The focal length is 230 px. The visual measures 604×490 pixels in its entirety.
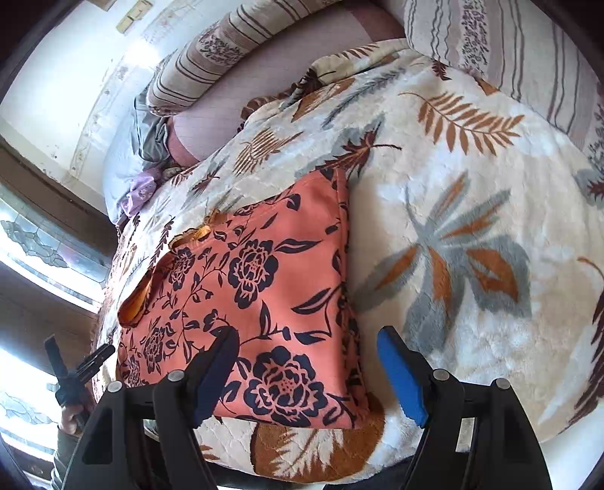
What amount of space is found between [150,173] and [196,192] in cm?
33.1

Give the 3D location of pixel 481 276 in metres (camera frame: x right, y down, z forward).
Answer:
(0.125, 0.007, 0.132)

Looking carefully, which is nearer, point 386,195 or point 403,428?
point 403,428

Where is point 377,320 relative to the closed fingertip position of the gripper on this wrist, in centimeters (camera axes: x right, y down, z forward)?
(5.4, 0.5, 3.9)

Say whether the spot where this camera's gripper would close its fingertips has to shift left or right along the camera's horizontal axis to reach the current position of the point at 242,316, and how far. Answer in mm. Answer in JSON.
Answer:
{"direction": "left", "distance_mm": 60}

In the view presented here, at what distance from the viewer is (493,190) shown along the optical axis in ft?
0.492

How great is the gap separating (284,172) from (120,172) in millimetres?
851

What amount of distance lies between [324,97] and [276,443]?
22.56 inches

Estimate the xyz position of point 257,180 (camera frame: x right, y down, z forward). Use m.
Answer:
(-0.082, -0.143, 0.366)

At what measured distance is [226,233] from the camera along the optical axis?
0.300 metres

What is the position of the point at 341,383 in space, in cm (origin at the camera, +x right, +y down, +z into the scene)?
(2.3, 7.6, 13.4)

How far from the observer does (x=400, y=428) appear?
12.5cm

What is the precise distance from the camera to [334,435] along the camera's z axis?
0.148m

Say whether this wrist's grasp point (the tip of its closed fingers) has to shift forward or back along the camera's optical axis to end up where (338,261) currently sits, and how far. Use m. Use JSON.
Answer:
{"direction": "forward", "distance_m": 0.050}

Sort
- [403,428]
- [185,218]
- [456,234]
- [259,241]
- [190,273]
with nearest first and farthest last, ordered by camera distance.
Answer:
[403,428]
[456,234]
[259,241]
[190,273]
[185,218]

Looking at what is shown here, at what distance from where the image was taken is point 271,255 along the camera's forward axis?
8.70 inches

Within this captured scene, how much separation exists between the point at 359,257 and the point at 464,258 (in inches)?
3.59

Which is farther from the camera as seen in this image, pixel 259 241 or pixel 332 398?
pixel 259 241

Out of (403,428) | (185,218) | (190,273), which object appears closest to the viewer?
(403,428)

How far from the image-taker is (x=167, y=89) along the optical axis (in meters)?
0.382

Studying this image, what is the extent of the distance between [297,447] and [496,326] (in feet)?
0.603

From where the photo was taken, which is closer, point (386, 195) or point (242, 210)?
point (386, 195)

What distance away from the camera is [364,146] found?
26.2cm

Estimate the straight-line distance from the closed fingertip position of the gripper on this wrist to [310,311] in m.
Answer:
0.040

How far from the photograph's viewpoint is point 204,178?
518 millimetres

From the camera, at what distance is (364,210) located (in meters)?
0.222

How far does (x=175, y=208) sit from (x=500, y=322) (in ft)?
2.243
